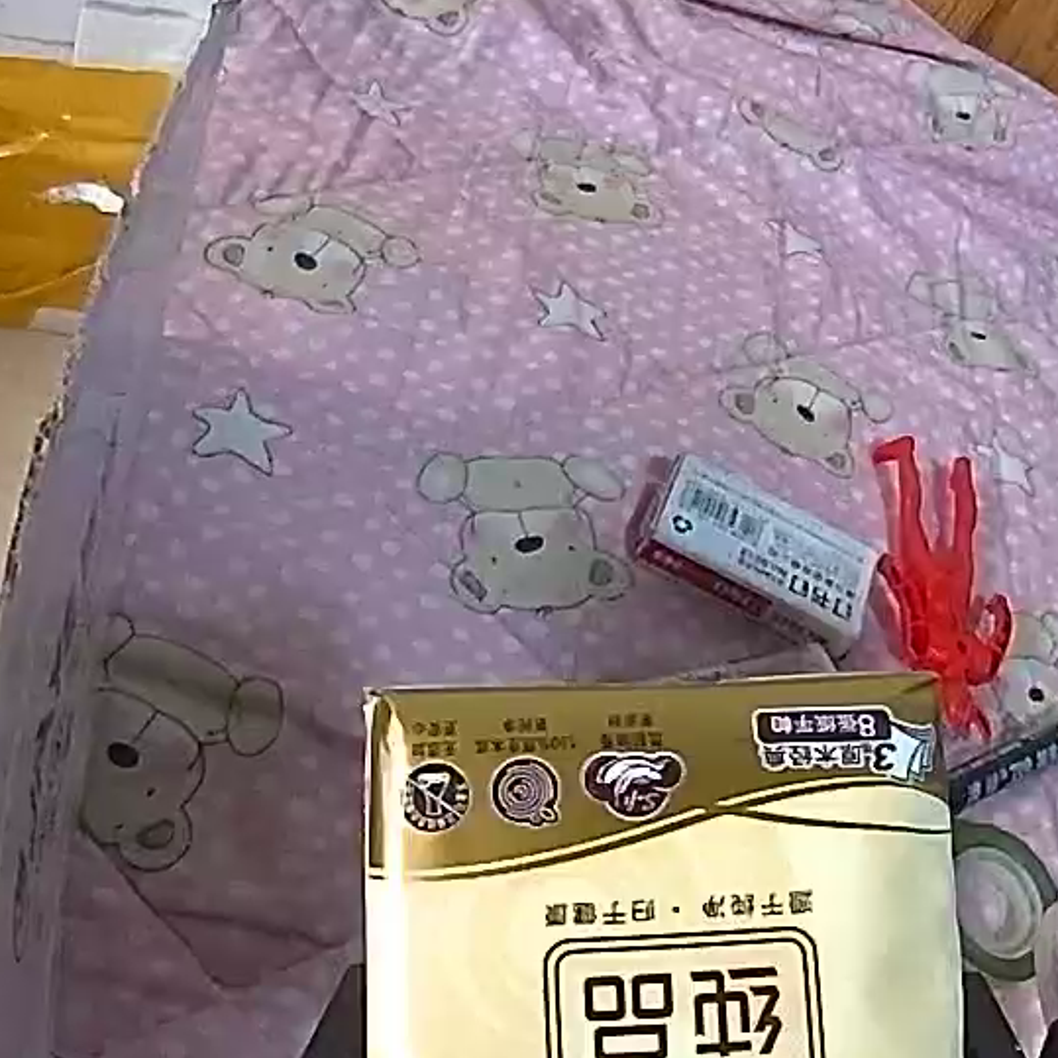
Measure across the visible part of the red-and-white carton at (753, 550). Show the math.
Real span: about 7.5 cm
Edges: (641, 495), (868, 606)
Apparent span = sqrt((868 - 641)^2 + (606 - 495)^2) = 253 px
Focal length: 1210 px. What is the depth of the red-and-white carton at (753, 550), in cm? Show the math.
Depth = focal length * real span / apparent span = 1210 * 7.5 / 253 = 35.9 cm
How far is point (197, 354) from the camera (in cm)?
32.1
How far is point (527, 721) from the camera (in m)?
0.10
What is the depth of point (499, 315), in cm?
38.0
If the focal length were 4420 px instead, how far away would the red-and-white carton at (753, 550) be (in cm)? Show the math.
Depth = focal length * real span / apparent span = 4420 * 7.5 / 253 = 131.0 cm
